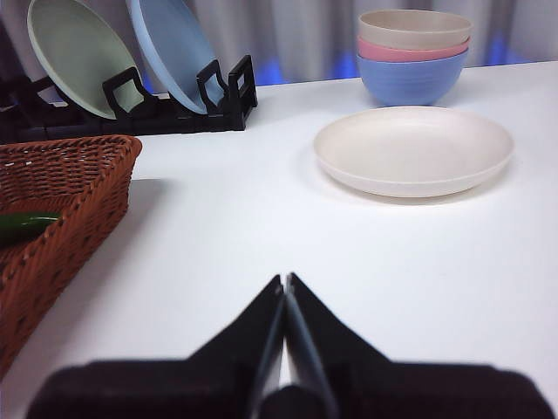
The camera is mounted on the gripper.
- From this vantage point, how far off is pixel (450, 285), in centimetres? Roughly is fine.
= 27
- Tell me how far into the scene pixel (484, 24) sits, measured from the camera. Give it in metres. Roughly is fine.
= 0.67
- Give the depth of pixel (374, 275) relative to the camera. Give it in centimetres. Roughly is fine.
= 29
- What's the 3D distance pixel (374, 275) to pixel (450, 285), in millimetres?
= 51
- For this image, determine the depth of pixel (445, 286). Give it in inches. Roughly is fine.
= 11
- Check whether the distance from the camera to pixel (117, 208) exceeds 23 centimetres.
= yep
